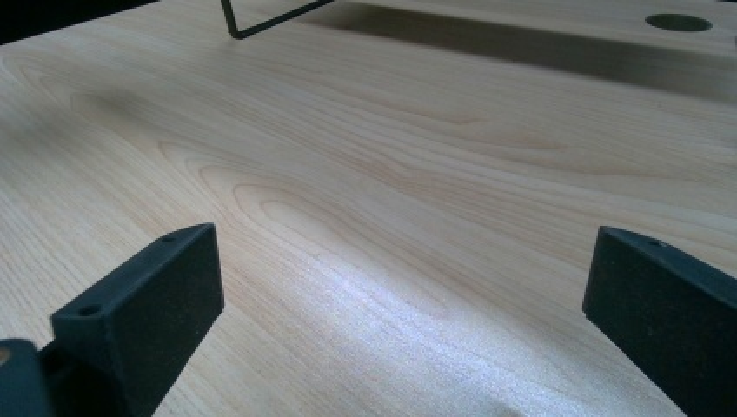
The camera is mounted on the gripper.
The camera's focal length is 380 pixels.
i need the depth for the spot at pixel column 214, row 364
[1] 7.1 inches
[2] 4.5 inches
1
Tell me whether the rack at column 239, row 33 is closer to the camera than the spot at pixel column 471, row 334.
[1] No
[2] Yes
1
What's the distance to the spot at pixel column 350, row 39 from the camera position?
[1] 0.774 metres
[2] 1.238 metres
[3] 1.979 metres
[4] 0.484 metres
4
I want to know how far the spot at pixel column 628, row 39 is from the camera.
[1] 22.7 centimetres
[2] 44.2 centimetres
2
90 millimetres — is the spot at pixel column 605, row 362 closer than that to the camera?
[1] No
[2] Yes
1
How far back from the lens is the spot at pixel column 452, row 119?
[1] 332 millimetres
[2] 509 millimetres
1
